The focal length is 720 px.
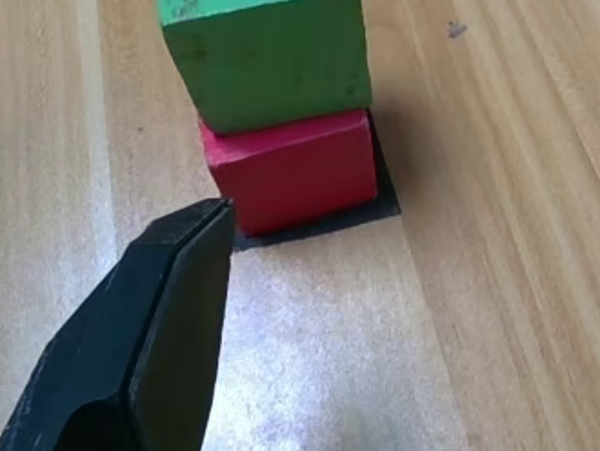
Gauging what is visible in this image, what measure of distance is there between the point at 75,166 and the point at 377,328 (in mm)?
105

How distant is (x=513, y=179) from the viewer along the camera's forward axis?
0.200 metres

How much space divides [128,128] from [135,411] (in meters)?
0.155

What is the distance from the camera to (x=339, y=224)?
0.661ft

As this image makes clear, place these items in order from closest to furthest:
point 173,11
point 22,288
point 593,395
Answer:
point 173,11 → point 593,395 → point 22,288

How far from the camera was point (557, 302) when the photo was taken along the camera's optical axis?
18.2 cm

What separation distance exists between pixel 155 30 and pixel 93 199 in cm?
6.6

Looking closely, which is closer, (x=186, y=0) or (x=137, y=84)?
(x=186, y=0)

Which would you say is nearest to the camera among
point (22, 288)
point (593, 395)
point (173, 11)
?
point (173, 11)

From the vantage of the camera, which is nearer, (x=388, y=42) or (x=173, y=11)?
(x=173, y=11)

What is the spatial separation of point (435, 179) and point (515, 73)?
0.046m

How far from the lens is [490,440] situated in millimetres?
169

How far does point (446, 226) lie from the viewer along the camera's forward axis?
196 mm

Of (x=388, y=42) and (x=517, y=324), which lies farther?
(x=388, y=42)

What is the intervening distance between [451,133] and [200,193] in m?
0.076

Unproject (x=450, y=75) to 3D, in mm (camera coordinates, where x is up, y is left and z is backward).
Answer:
(47, -47, -220)

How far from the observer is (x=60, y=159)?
0.224 metres

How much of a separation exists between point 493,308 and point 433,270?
0.019 meters

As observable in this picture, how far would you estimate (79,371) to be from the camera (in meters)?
0.086

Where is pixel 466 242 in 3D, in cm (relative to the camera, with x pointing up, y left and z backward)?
(-0.5, -4.6, -19.3)

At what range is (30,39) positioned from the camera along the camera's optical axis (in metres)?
0.248

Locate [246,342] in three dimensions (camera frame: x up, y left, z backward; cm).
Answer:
(-3.0, 1.4, -18.9)

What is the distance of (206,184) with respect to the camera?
8.39 inches
